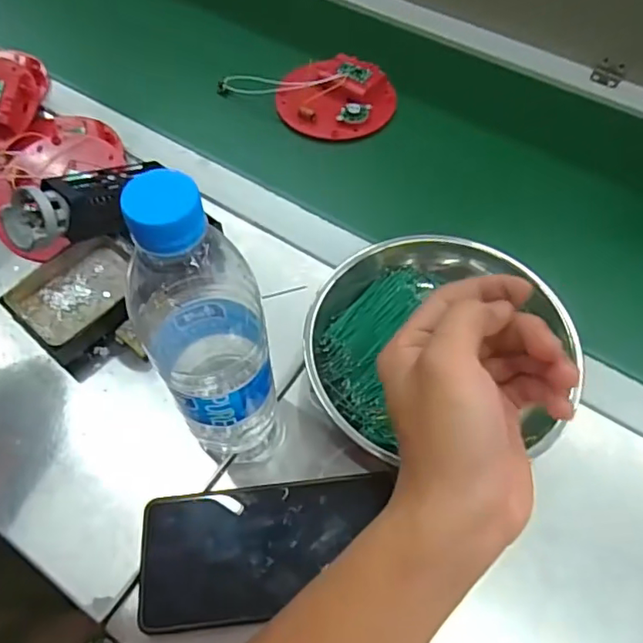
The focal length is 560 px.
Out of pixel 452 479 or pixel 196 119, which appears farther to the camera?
pixel 196 119

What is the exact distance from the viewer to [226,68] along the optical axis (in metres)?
0.844

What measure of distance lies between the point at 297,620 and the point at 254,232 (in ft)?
1.048

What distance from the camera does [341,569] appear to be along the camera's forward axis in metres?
0.258

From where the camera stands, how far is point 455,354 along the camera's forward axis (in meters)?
0.253

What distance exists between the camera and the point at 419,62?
75.8 cm

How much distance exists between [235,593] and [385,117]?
1.499 feet

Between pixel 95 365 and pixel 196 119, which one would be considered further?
pixel 196 119

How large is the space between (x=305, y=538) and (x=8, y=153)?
0.442 m

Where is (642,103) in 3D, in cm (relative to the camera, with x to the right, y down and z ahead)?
(34.7, -23.5, 60.4)

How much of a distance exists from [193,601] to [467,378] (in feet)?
0.721

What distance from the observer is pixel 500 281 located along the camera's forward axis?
28.3cm

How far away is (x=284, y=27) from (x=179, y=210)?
0.739 meters

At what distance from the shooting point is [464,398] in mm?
243

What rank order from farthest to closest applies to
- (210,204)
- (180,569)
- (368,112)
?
(368,112) > (210,204) > (180,569)

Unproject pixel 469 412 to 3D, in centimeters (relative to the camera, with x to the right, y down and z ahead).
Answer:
(6.4, 3.9, 24.1)

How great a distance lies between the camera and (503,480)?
245 millimetres

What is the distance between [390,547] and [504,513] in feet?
0.174

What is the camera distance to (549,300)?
1.332 ft

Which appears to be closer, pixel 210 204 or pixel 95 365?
pixel 95 365

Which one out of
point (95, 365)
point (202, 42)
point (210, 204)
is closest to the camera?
point (95, 365)

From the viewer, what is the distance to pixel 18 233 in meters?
0.365

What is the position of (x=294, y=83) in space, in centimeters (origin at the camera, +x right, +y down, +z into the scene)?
(-2.9, -25.4, 59.6)
